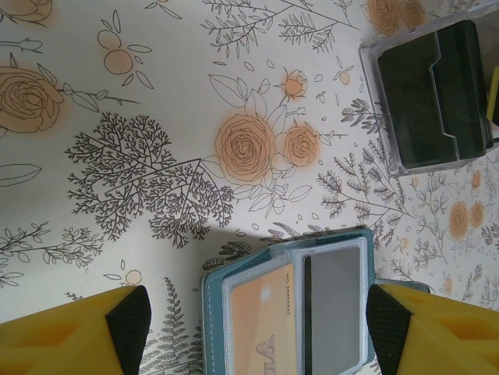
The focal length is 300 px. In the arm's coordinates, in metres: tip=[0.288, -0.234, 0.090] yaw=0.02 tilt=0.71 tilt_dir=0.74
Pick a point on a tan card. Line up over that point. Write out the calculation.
Tan card: pixel (262, 302)
Where the gripper would land: (177, 254)
Gap right in the picture ≈ 0.037 m
Gap up in the picture ≈ -0.026 m
Picture right, in the arm's axes = (cos(yaw), sin(yaw)) = (cos(0.02), sin(0.02)) = (1.000, 0.020)
Picture up, in the arm's axes = (-sin(yaw), cos(yaw)) = (-0.020, 1.000)
Move = gap right · picture right + gap up · picture up = 0.037 · (1.000, 0.020) + (-0.026) · (-0.020, 1.000) = (0.038, -0.025) m
New position = tip + move = (0.288, -0.234) + (0.038, -0.025) = (0.326, -0.259) m
Length of the move = √(0.038² + (-0.025)²) = 0.045 m
Lined up already (within 0.02 m)? 0.045 ≥ 0.02, so no
